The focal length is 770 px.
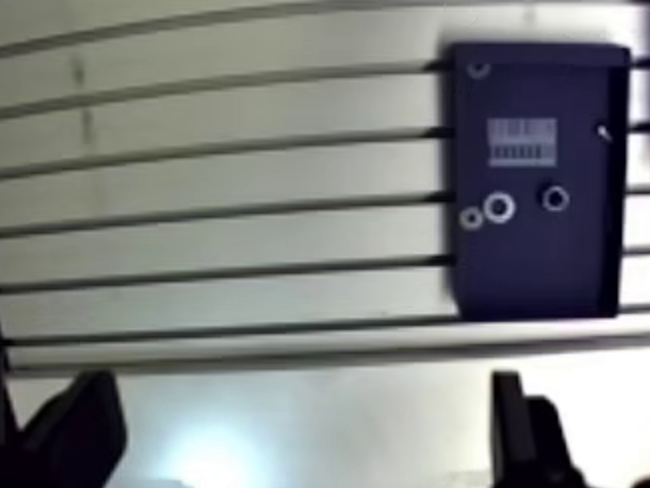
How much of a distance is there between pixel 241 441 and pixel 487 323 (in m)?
0.233

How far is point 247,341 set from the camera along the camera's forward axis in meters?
0.627

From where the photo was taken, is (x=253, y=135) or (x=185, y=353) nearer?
(x=253, y=135)

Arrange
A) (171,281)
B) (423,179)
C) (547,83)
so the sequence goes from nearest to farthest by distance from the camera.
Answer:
(547,83) → (423,179) → (171,281)

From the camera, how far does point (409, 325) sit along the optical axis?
611 mm

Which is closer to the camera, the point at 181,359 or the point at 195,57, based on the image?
the point at 195,57

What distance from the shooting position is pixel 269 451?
0.640 metres

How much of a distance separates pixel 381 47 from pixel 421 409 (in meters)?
0.290

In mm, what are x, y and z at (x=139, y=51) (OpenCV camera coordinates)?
(-145, -148, 564)

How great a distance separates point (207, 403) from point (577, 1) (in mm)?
436

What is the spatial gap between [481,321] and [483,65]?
0.194 m

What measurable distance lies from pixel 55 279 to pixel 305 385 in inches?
9.12

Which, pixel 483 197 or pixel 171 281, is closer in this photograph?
pixel 483 197

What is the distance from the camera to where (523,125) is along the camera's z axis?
0.547 metres

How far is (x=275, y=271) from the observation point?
61.1 cm

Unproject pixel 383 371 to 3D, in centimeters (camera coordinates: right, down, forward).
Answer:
(4.6, 10.2, 60.9)

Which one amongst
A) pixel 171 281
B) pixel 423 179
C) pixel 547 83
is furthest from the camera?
pixel 171 281

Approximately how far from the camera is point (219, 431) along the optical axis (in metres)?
0.638

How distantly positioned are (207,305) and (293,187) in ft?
0.400

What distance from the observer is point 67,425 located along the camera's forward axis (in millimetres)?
148

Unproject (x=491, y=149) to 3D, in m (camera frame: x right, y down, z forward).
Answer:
(0.121, -0.071, 0.554)

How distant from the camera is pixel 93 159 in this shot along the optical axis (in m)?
0.597

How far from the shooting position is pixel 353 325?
615 millimetres
